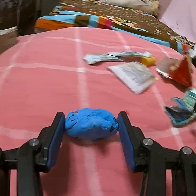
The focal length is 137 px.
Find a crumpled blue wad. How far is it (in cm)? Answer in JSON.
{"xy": [91, 126], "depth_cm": 10.0}
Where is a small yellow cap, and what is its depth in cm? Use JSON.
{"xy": [148, 61], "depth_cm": 22.8}
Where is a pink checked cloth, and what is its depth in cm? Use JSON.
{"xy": [25, 96], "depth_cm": 14.1}
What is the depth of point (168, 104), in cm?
16.6
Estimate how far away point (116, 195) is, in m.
0.083
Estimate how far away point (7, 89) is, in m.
0.143
